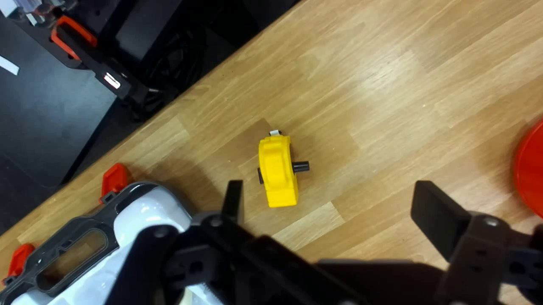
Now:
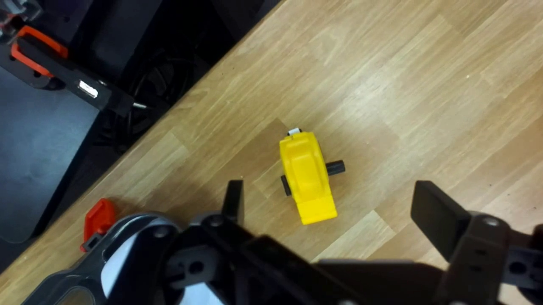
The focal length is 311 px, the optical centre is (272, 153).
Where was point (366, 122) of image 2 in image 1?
[335, 131]
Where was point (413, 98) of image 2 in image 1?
[376, 117]
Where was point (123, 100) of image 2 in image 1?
[139, 89]
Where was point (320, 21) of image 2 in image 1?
[309, 41]
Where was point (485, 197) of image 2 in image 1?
hidden
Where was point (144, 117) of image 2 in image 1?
[156, 99]
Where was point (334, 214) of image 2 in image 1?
[294, 203]
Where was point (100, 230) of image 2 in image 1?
[114, 189]
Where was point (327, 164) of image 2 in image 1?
[295, 163]
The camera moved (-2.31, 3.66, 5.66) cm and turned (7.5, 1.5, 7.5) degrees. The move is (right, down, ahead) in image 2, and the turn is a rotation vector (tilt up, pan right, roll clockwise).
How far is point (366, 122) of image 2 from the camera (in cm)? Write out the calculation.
Match in image 1: (335, 131)
Lens distortion: small
Without the rotation = (335, 131) rotated by (-7.5, -1.5, -7.5) degrees = (326, 164)
Shift in y = 164 − 122 = 42 px
Pixels from centre = 164 − 153 = 11 px
Depth = (focal length × move down − pixels from centre × move ahead) / shift = (311 × 3.66 − 11 × 5.66) / 42 = (1138.26 − 62.26) / 42 = 1076 / 42 = 25.6 cm
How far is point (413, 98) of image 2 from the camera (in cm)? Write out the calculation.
Match in image 1: (376, 117)
Lens distortion: small
Without the rotation = (376, 117) rotated by (-7.5, -1.5, -7.5) degrees = (363, 145)
Shift in x = 363 − 413 = -50 px
Pixels from centre = 363 − 272 = 91 px
Depth = (focal length × move right − pixels from centre × move ahead) / shift = (311 × (-2.31) − 91 × 5.66) / (-50) = (-718.41 − 515.06) / (-50) = -1233.47 / (-50) = 24.7 cm
